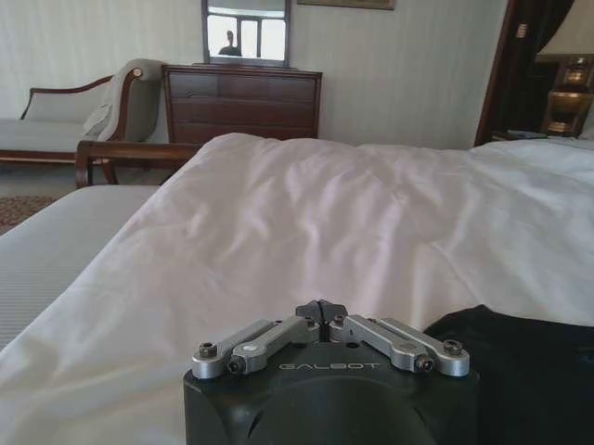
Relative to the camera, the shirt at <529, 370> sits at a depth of thirty-one centimetres.
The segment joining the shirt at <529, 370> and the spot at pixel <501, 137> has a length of two hundred twenty-two centimetres.
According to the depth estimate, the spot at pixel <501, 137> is two hundred seventeen centimetres from the camera.
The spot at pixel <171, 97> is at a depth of two hundred sixty-six centimetres.
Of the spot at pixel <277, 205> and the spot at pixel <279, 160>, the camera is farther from the spot at pixel <279, 160>.
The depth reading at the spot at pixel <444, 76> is three hundred twenty-one centimetres.
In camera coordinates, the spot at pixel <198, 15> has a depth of two hundred eighty-eight centimetres.
